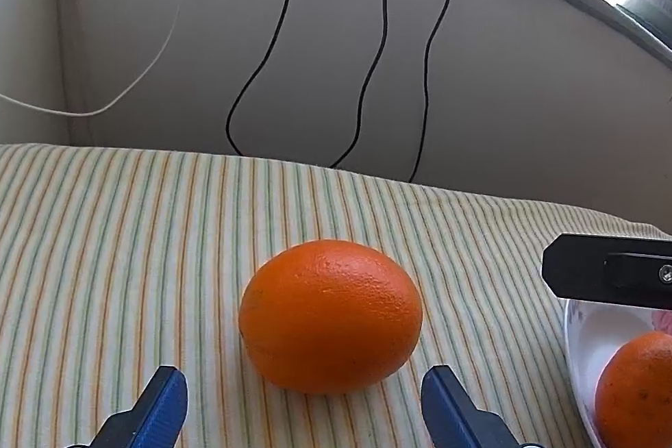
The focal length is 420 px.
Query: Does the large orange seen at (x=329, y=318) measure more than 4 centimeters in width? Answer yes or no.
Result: Yes
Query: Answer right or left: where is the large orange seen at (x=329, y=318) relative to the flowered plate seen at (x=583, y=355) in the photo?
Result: Left
